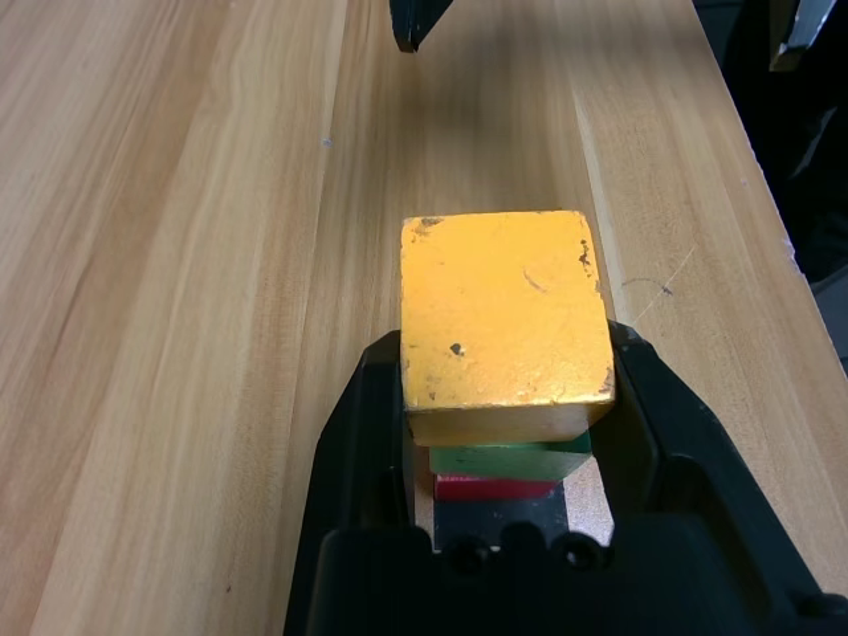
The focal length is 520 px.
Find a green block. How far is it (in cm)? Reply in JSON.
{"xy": [543, 460], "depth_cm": 13.1}
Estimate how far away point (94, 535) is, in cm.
18.4
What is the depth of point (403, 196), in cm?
26.0
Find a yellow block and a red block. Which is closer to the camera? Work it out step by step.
Yellow block: pixel (508, 351), depth: about 10.3 cm
Red block: pixel (452, 486), depth: about 16.3 cm
Depths: 10.3 < 16.3
Closer: yellow block
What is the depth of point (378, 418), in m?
0.096
